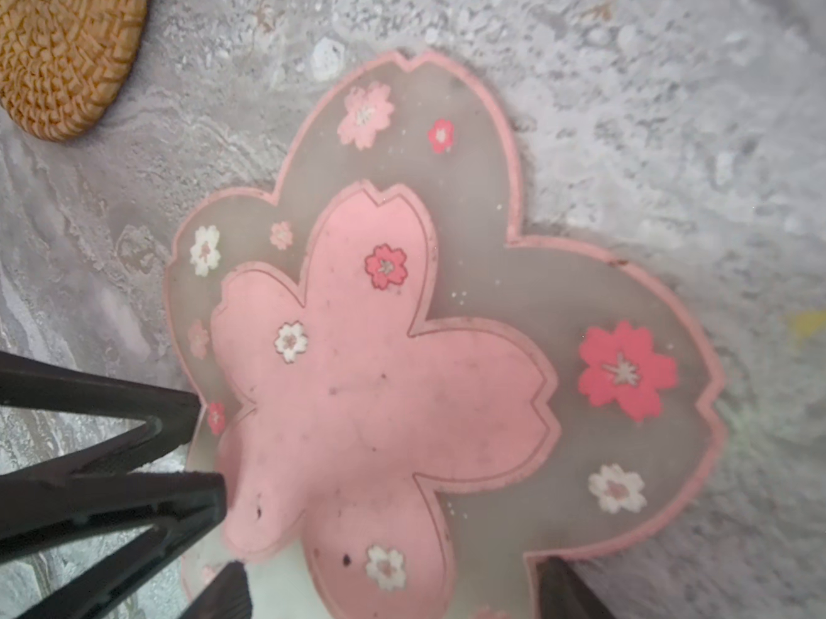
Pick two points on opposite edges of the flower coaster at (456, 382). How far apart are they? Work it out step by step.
Physical span: about 13.2 cm
Edges: (208, 199), (536, 561)
Apparent span = sqrt((536 - 208)^2 + (561 - 199)^2) = 488 px
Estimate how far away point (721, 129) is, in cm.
7.7
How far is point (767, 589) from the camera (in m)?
0.079
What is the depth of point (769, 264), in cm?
7.6
